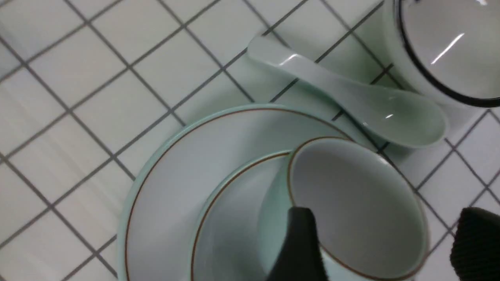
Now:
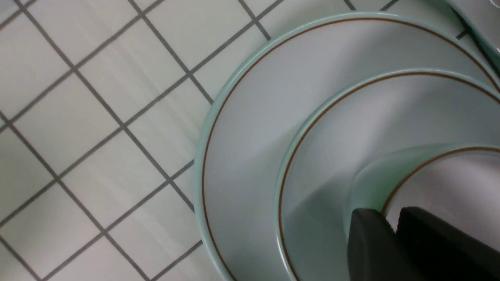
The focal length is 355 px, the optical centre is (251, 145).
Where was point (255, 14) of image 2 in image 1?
[171, 106]
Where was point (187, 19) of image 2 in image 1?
[111, 111]
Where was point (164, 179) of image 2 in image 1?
[91, 253]
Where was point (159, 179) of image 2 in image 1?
[86, 253]
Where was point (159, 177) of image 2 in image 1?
[86, 251]
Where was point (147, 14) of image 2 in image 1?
[74, 111]
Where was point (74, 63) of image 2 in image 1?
[5, 154]
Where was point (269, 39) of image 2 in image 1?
[183, 125]
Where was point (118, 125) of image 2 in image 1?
[45, 206]
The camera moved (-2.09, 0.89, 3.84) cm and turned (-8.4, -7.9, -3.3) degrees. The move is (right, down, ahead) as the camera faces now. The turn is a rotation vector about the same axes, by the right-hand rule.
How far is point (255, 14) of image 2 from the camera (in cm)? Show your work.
In image 1: (171, 106)
Lens distortion: small
Corrected for the turn = (171, 106) rotated by (8.4, 7.9, 3.3) degrees = (224, 50)
Disparity in y = 50 - 14 = 36 px
Pixels from centre = 50 - 145 = -95 px
Depth = (focal length * move down - pixels from centre * move ahead) / disparity = (355 * 0.89 - (-95) * 3.84) / 36 = (315.95 - (-364.8)) / 36 = 680.75 / 36 = 18.9 cm
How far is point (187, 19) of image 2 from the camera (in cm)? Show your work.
In image 1: (111, 111)
Lens distortion: small
Corrected for the turn = (111, 111) rotated by (8.4, 7.9, 3.3) degrees = (166, 53)
Disparity in y = 53 - 19 = 34 px
Pixels from centre = 53 - 145 = -92 px
Depth = (focal length * move down - pixels from centre * move ahead) / disparity = (355 * 0.89 - (-92) * 3.84) / 34 = (315.95 - (-353.28)) / 34 = 669.23 / 34 = 19.7 cm
